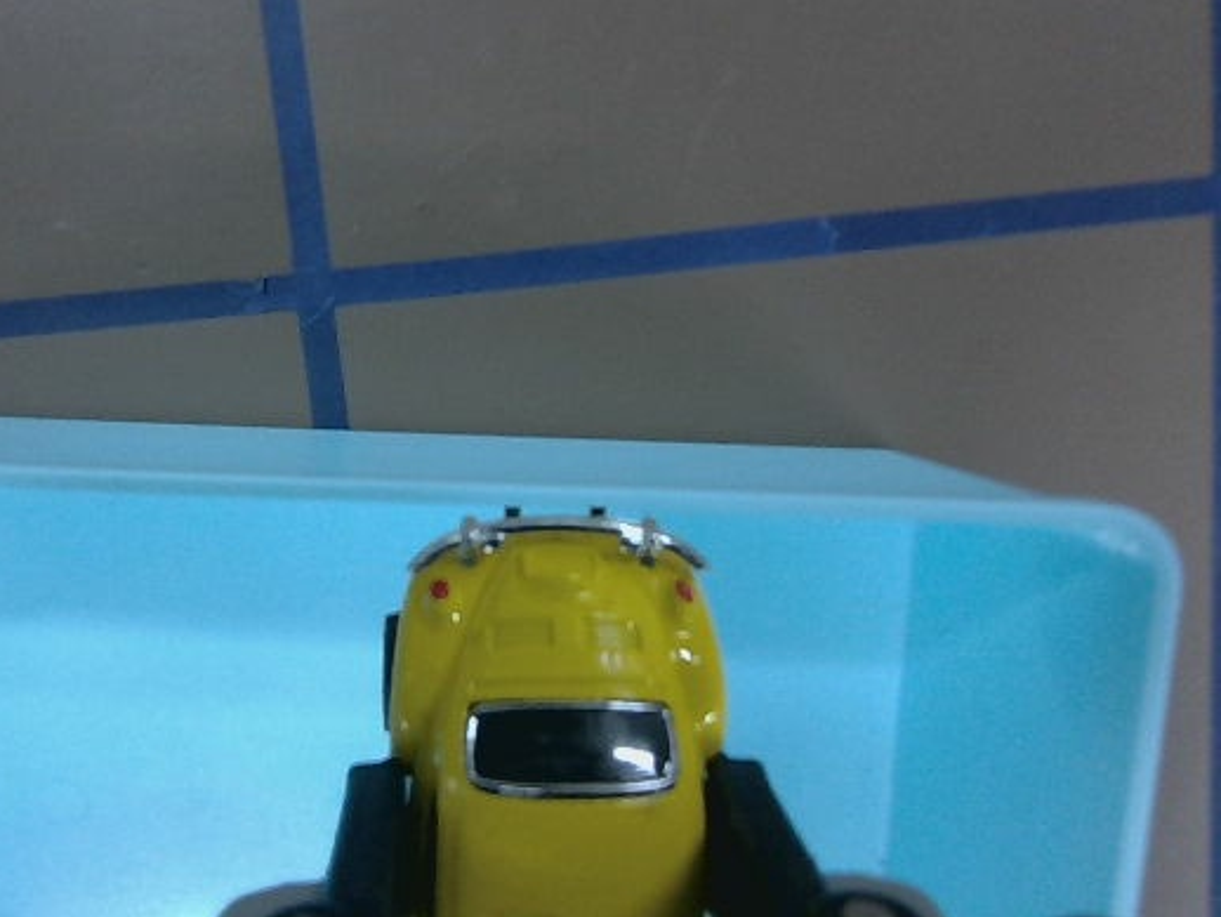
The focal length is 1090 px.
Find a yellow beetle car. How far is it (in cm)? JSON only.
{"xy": [552, 682], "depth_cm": 14.1}
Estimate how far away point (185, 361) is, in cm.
29.6
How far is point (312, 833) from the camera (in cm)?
30.9
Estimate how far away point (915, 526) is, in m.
0.291
